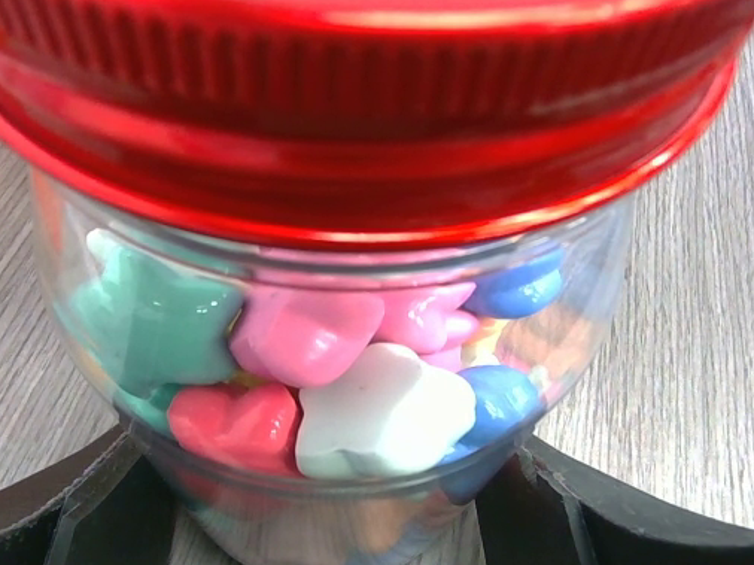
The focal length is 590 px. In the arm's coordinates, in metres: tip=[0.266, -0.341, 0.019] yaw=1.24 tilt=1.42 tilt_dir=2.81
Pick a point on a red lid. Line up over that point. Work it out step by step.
Red lid: pixel (315, 117)
Going straight down, the gripper lands at: (327, 431)
Offset right in the picture ~ -0.001 m
Offset up in the picture ~ -0.022 m (measured parallel to the ground, though from here the point appears above the landing spot)
Picture right, in the arm's axes = (cos(yaw), sin(yaw)) = (cos(1.24), sin(1.24)) = (0.325, 0.946)
Picture up, in the arm's axes = (-sin(yaw), cos(yaw)) = (-0.946, 0.325)
Move = offset right * picture right + offset up * picture up = -0.001 * (0.325, 0.946) + (-0.022) * (-0.946, 0.325) = (0.020, -0.008) m
Target = tip + move = (0.266, -0.341) + (0.020, -0.008) = (0.286, -0.349) m
Length of the move = sqrt(0.020**2 + (-0.008)**2) = 0.022 m
Lined up before moving (within 0.02 m)? 0.022 >= 0.02, so no
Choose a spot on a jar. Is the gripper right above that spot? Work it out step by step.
Jar: pixel (334, 216)
Going straight down, the gripper lands at: (327, 431)
Offset right in the picture ~ 0.001 m
Offset up in the picture ~ -0.024 m (measured parallel to the ground, though from here the point appears above the landing spot)
Picture right, in the arm's axes = (cos(yaw), sin(yaw)) = (cos(1.24), sin(1.24)) = (0.325, 0.946)
Picture up, in the arm's axes = (-sin(yaw), cos(yaw)) = (-0.946, 0.325)
Move = offset right * picture right + offset up * picture up = 0.001 * (0.325, 0.946) + (-0.024) * (-0.946, 0.325) = (0.023, -0.007) m
Target = tip + move = (0.266, -0.341) + (0.023, -0.007) = (0.289, -0.348) m
Length of the move = sqrt(0.023**2 + (-0.007)**2) = 0.024 m
Lined up (within 0.02 m)? 0.024 >= 0.02, so no
